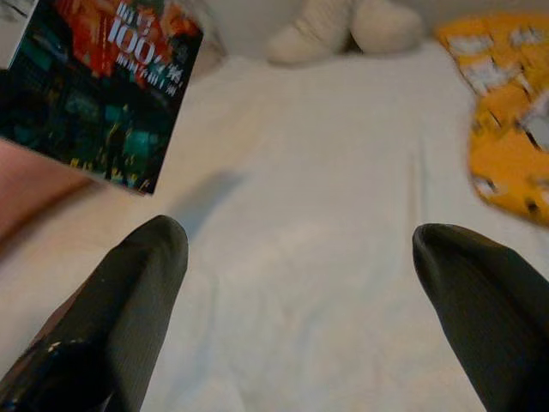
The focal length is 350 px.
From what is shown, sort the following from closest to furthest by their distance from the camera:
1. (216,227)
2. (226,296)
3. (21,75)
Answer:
(21,75) < (226,296) < (216,227)

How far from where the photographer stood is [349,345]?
261 millimetres

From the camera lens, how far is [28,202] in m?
0.45

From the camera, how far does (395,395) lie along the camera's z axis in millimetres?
232

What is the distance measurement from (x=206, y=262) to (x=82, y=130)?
165 mm

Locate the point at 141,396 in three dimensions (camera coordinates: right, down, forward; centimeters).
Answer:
(-2.7, 4.0, 7.1)

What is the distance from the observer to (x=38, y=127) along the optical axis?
0.26 metres

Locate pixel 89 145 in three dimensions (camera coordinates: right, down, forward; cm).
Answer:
(-15.2, -4.7, 28.3)

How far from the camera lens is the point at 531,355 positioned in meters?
0.06

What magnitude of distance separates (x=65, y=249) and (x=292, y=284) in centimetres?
27.9

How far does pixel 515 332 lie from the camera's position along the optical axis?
0.06 metres

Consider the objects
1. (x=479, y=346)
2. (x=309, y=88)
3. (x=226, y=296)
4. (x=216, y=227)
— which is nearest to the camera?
(x=479, y=346)

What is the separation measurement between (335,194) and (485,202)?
0.519 feet

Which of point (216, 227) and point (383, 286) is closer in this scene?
point (383, 286)

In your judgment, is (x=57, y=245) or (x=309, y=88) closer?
(x=57, y=245)

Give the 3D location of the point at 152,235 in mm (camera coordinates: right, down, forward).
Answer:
(-30, 8, 86)

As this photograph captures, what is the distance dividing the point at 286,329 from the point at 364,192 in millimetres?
203

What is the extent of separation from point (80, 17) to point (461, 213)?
39.2cm

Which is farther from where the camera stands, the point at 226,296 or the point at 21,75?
the point at 226,296

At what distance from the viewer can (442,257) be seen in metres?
0.09

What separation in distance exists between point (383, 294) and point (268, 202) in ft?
0.60

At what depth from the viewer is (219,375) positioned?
0.27 meters

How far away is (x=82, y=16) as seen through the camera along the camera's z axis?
0.28 metres
